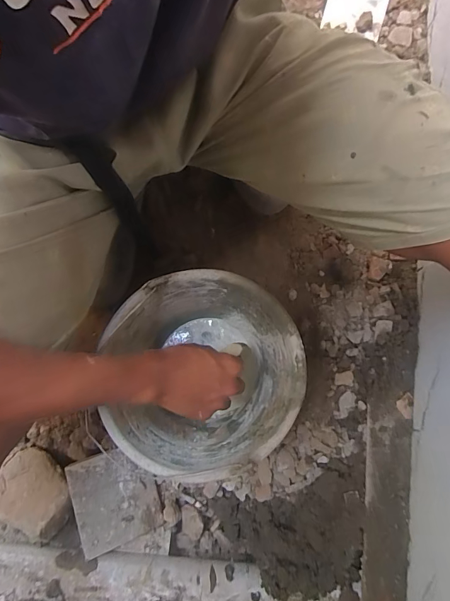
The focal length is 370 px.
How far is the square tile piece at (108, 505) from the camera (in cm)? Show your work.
Edges: (100, 454), (126, 543)
Real span ≈ 14.1 cm
Apparent span = sqrt((126 - 100)^2 + (543 - 454)^2) = 93 px
Distance from the camera = focal length * real span / apparent span = 370 * 14.1 / 93 = 56.1 cm
